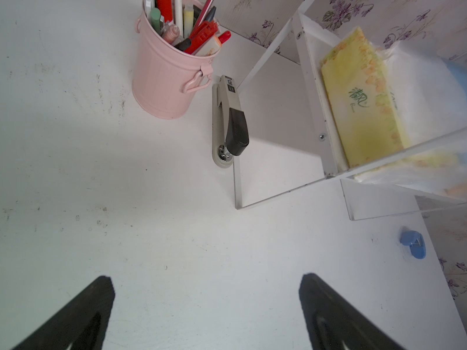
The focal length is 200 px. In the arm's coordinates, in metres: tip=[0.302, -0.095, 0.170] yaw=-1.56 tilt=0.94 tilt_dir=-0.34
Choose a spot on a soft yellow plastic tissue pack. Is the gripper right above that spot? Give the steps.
Soft yellow plastic tissue pack: at (372, 133)
Going straight down, the gripper lands at: (149, 269)
Gap right in the image: about 0.130 m
Gap up in the image: about 0.097 m
Image right, in the arm's axes = (cos(yaw), sin(yaw)) = (cos(-1.56), sin(-1.56)) = (0.011, -1.000)
Image up, in the arm's axes = (-sin(yaw), cos(yaw)) = (1.000, 0.011)
Move = gap right * image right + gap up * image up = 0.130 * (0.011, -1.000) + 0.097 * (1.000, 0.011) = (0.098, -0.129) m
Goal = tip + move = (0.302, -0.095) + (0.098, -0.129) = (0.400, -0.224) m
Distance to move = sqrt(0.098^2 + (-0.129)^2) = 0.162 m
Lined up (within 0.02 m)? 0.162 >= 0.02, so no
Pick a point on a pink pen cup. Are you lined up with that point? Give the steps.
Pink pen cup: at (170, 73)
Going straight down, the gripper lands at: (149, 269)
Gap right in the image: about -0.013 m, ignoring height (the point only appears right of the landing spot because of the viewpoint)
Gap up in the image: about 0.196 m
Image right, in the arm's axes = (cos(yaw), sin(yaw)) = (cos(-1.56), sin(-1.56)) = (0.011, -1.000)
Image up, in the arm's axes = (-sin(yaw), cos(yaw)) = (1.000, 0.011)
Move = gap right * image right + gap up * image up = -0.013 * (0.011, -1.000) + 0.196 * (1.000, 0.011) = (0.196, 0.015) m
Goal = tip + move = (0.302, -0.095) + (0.196, 0.015) = (0.498, -0.080) m
Distance to move = sqrt(0.196^2 + 0.015^2) = 0.197 m
Lined up (within 0.02 m)? 0.197 >= 0.02, so no
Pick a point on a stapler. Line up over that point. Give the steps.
Stapler: at (230, 133)
Going straight down, the gripper lands at: (149, 269)
Gap right in the image: about 0.086 m
Gap up in the image: about 0.166 m
Image right, in the arm's axes = (cos(yaw), sin(yaw)) = (cos(-1.56), sin(-1.56)) = (0.011, -1.000)
Image up, in the arm's axes = (-sin(yaw), cos(yaw)) = (1.000, 0.011)
Move = gap right * image right + gap up * image up = 0.086 * (0.011, -1.000) + 0.166 * (1.000, 0.011) = (0.167, -0.084) m
Goal = tip + move = (0.302, -0.095) + (0.167, -0.084) = (0.469, -0.179) m
Distance to move = sqrt(0.167^2 + (-0.084)^2) = 0.187 m
Lined up before moving (within 0.02 m)? 0.187 >= 0.02, so no
